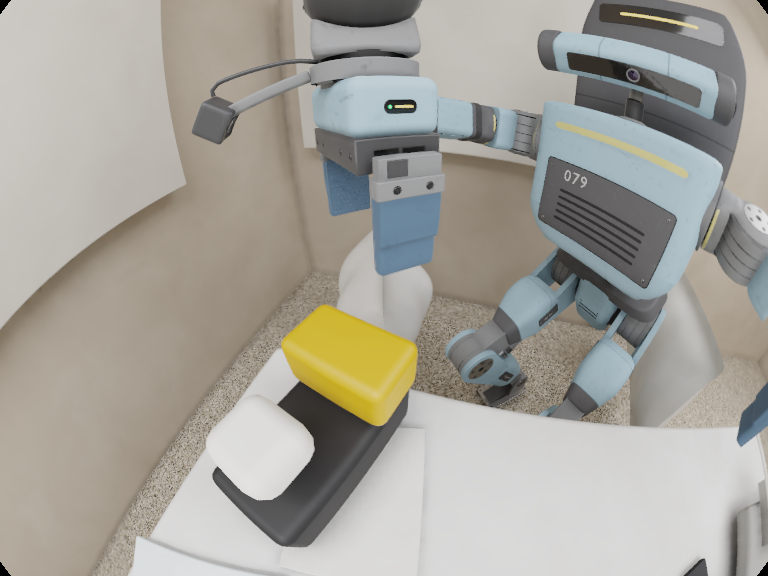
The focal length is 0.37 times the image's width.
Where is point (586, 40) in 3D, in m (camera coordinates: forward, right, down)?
(0.252, 0.334, -0.408)

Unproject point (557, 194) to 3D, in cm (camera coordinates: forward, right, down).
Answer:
(48.4, 35.4, -19.1)

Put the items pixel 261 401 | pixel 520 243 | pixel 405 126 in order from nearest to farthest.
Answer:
pixel 405 126, pixel 261 401, pixel 520 243

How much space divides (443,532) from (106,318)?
1.127 metres

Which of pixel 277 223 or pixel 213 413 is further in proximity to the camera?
pixel 277 223

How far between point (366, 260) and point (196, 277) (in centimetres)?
75.3

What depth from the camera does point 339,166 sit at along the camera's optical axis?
0.224 meters

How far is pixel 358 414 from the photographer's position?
0.873ft

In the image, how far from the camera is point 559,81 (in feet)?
2.368

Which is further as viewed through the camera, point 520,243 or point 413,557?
point 520,243

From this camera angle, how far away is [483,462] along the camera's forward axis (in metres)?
0.311

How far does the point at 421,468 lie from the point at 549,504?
184mm

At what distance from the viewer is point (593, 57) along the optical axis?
25.7 centimetres

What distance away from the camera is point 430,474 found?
306 mm

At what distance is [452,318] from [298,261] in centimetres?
104.3

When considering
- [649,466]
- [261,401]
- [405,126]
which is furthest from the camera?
[649,466]

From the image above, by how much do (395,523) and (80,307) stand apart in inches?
41.90

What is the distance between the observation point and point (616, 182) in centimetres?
35.4

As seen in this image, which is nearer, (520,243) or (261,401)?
(261,401)

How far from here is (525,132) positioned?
536 millimetres

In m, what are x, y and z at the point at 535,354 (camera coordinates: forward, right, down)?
(1.346, 0.811, 0.356)

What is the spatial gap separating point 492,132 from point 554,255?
479 millimetres

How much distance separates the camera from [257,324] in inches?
59.83
